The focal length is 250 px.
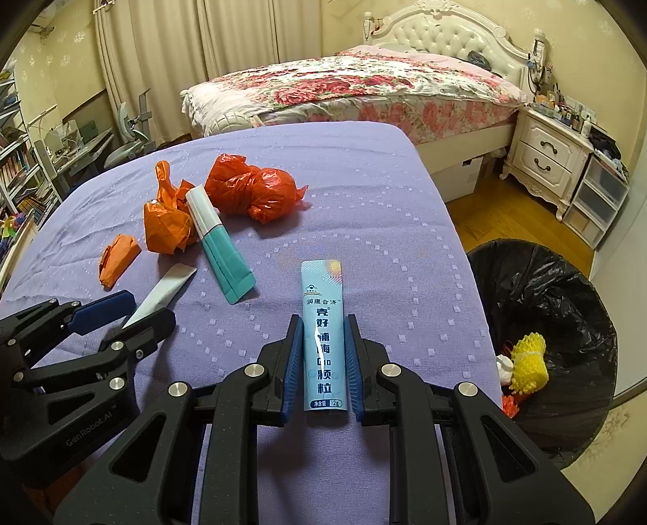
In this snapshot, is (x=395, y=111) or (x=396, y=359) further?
(x=395, y=111)

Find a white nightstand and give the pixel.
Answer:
[548,157]

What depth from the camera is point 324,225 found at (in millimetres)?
178

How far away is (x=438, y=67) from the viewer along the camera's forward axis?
1.05 m

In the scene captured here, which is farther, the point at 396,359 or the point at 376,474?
the point at 396,359

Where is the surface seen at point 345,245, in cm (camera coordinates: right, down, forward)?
(1.4, -1.1, 16.3)

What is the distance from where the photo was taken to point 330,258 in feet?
0.52

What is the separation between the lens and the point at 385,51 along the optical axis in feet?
4.95

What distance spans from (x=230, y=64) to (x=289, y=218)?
282.6 centimetres

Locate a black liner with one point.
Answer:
[560, 308]

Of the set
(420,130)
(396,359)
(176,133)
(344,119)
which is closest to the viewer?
(396,359)

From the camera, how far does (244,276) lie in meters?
0.14

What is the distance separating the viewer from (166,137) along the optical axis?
6.893 ft

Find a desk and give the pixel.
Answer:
[92,149]

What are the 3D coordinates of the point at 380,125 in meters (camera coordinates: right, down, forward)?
(0.082, -0.197, 0.317)

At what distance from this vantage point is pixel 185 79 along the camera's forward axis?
5.786 feet

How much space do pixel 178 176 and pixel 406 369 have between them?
322 mm

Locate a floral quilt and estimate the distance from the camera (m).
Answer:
(356, 88), 0.563 m

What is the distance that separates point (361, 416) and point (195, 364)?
0.10 m

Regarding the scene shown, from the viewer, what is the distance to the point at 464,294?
0.425 feet

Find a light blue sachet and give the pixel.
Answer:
[323,324]

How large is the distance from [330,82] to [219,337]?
679 mm
